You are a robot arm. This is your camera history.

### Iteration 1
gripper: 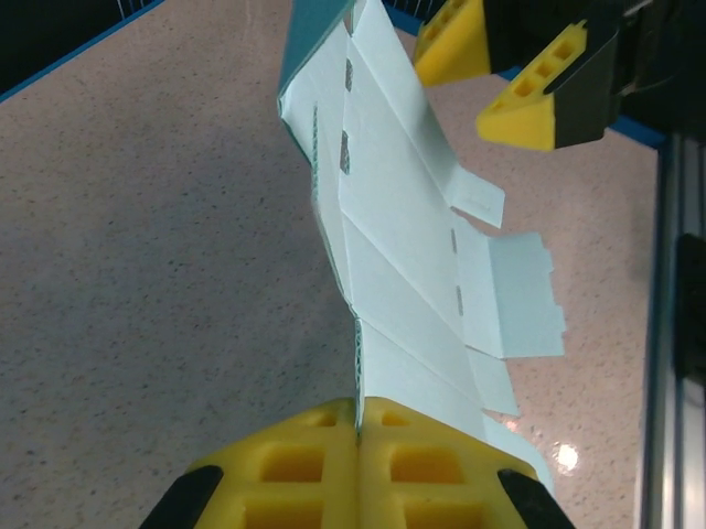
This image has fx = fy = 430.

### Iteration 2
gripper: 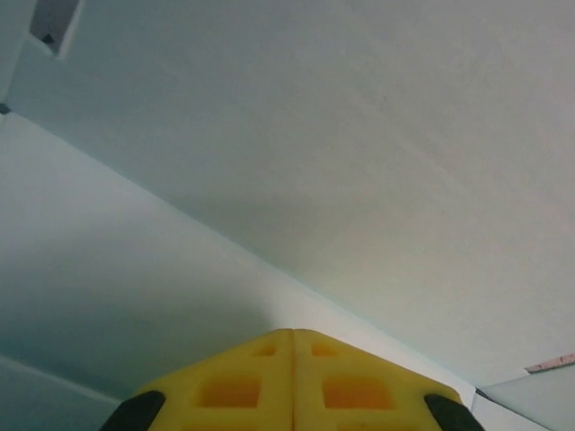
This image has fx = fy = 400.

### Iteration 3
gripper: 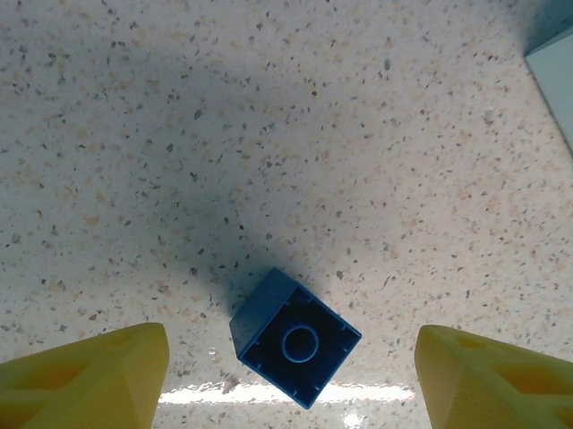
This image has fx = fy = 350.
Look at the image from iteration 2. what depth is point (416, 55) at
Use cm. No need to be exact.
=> 6

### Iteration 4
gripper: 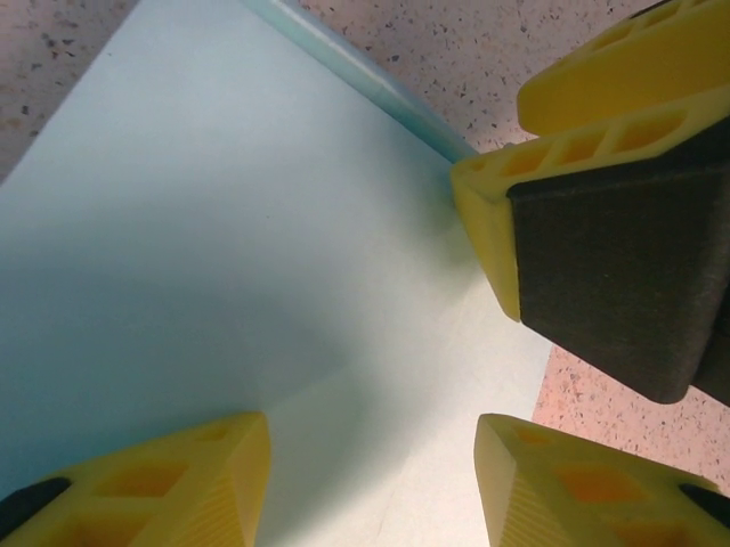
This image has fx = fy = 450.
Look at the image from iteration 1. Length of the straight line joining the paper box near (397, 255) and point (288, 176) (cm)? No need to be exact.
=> 31
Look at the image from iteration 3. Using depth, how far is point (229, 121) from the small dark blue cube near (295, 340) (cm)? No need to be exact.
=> 10
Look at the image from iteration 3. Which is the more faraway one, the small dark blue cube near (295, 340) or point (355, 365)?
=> point (355, 365)
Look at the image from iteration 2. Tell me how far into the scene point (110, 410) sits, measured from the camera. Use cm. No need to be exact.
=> 8
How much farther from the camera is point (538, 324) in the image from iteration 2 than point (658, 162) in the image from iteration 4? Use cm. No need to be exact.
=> 4
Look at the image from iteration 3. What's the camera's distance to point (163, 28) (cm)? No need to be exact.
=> 15
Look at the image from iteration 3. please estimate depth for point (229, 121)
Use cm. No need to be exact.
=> 15
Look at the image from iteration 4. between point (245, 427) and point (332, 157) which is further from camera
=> point (332, 157)
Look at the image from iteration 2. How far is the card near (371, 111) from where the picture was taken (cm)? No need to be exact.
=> 7
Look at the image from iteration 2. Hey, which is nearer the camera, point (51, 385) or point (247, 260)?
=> point (51, 385)
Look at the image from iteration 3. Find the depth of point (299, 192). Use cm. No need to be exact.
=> 16
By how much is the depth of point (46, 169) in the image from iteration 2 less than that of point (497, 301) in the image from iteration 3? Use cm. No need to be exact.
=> 10
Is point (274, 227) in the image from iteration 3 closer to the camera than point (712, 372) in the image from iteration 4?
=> no
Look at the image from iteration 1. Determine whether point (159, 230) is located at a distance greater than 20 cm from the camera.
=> yes
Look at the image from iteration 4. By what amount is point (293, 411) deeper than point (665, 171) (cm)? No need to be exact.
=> 4
